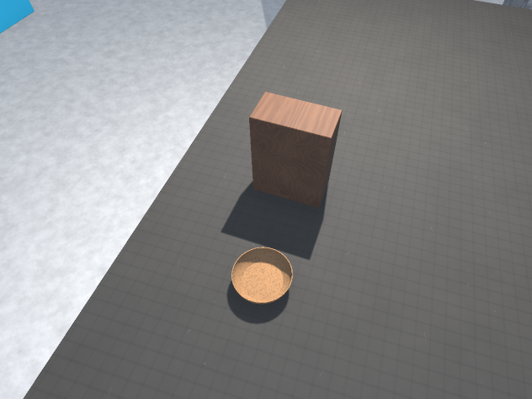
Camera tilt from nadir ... 38°
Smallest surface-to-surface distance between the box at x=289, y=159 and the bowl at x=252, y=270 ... 122mm
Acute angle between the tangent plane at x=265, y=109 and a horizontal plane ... 0°
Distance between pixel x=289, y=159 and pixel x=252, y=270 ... 186mm
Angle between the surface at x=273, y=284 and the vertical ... 90°
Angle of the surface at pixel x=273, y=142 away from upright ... 0°
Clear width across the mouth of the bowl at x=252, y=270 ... 89mm
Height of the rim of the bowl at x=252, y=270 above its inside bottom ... 22mm
